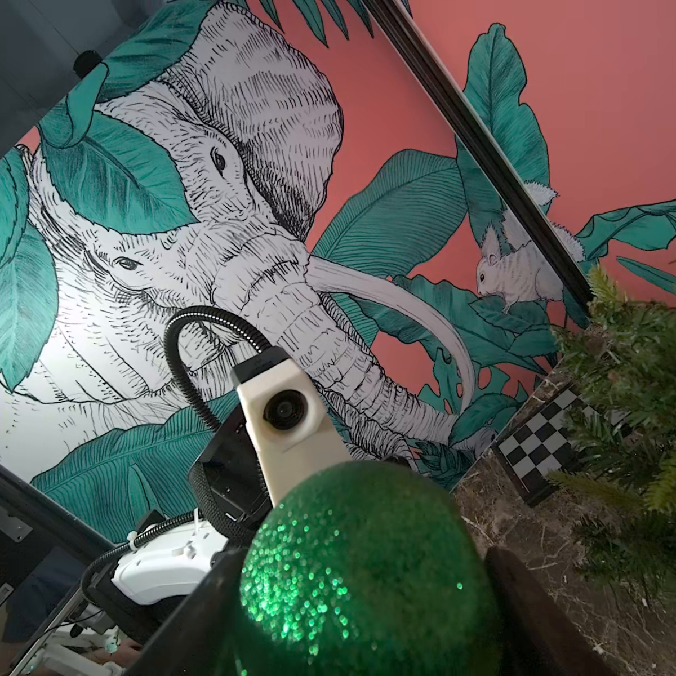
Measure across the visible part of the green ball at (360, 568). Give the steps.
True span ≈ 4.8 cm
Endpoints: (243, 568), (484, 568)
Span in the image = 484 − 243 = 241 px
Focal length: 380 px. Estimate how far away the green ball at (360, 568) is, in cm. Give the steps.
Depth = focal length × true span / span in the image = 380 × 4.8 / 241 = 7.6 cm
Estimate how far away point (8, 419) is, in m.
0.616
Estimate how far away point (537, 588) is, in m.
0.075
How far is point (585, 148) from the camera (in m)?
0.602
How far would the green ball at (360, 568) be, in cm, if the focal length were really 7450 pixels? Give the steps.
Depth = focal length × true span / span in the image = 7450 × 4.8 / 241 = 148.4 cm
